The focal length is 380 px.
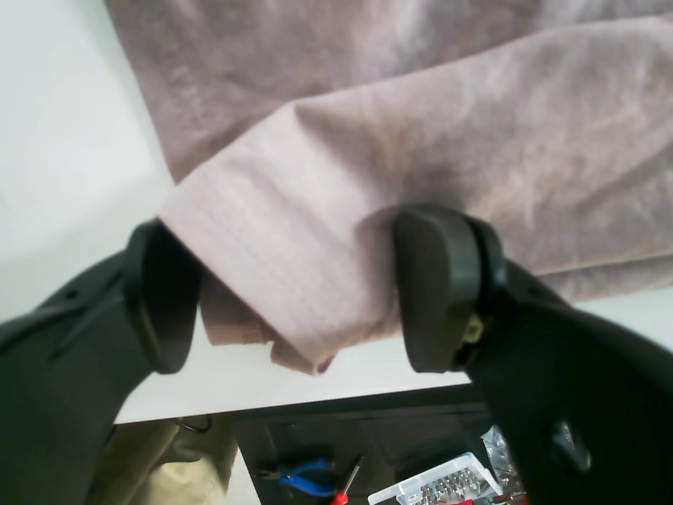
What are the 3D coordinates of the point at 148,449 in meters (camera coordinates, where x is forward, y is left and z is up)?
(0.508, 0.261, -0.274)

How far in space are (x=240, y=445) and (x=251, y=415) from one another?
63mm

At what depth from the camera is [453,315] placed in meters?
0.080

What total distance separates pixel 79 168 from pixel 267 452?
552 mm

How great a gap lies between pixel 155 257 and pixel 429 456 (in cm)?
56.5

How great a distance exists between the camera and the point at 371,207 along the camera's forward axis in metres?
0.100

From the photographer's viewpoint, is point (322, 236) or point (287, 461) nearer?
point (322, 236)

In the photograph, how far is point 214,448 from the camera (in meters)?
0.553

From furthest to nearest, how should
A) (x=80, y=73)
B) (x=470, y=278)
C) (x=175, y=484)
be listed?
1. (x=175, y=484)
2. (x=80, y=73)
3. (x=470, y=278)

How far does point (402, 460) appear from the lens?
0.545 meters

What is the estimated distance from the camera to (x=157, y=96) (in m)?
0.110

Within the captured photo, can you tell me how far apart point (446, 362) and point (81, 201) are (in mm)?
131

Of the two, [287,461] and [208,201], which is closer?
[208,201]

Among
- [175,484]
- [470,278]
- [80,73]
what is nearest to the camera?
[470,278]

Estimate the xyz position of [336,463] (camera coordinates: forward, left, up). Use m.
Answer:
(0.558, 0.000, -0.311)

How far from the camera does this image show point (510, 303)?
7.8 centimetres

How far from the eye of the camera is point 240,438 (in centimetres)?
55.9

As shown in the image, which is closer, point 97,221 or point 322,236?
point 322,236

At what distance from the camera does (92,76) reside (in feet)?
0.359

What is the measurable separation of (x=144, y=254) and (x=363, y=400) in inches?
19.01

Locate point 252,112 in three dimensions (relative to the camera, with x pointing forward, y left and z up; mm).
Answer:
(112, 25, 42)

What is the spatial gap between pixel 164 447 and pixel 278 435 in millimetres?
161

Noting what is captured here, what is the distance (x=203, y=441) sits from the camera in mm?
549
